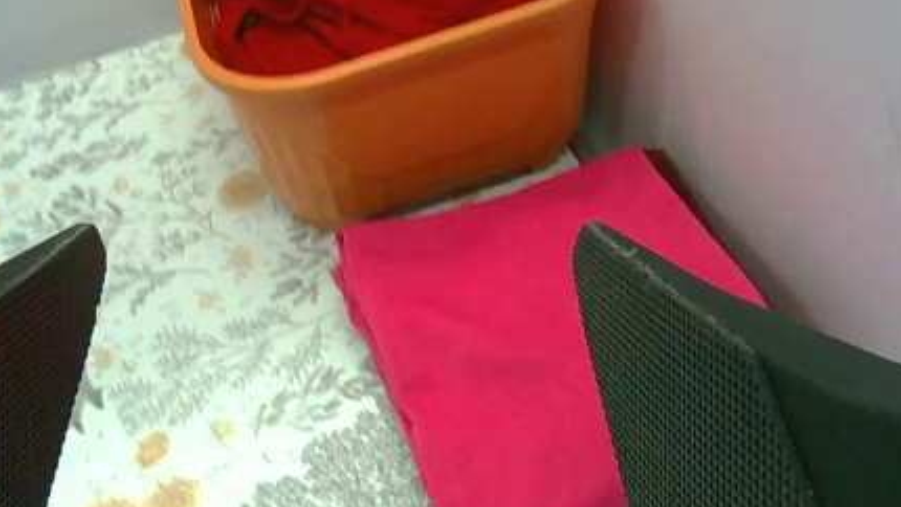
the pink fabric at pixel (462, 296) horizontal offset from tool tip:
69 mm right
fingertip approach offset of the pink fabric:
156 mm
